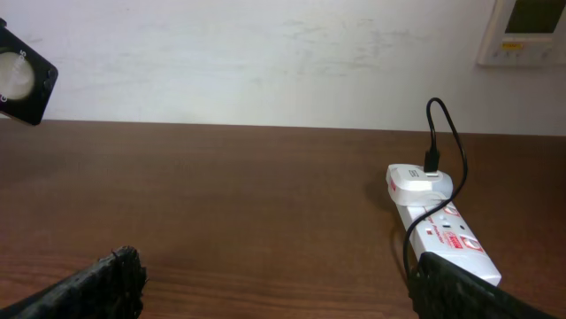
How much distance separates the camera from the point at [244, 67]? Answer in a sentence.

The z-distance from the camera to the point at [244, 67] is 0.572 m.

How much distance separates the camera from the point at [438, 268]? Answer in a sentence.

The z-distance from the camera to the point at [438, 268] is 0.082 m.

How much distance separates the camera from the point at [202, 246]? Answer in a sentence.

The z-distance from the camera to the point at [202, 246] is 0.328 m.

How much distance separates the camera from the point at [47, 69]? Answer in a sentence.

The z-distance from the camera to the point at [47, 69] is 0.306 m.

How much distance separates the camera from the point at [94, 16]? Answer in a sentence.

The z-distance from the camera to the point at [94, 16] is 0.544 m.

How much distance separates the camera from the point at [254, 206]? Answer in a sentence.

The z-distance from the camera to the point at [254, 206] is 0.390 m.

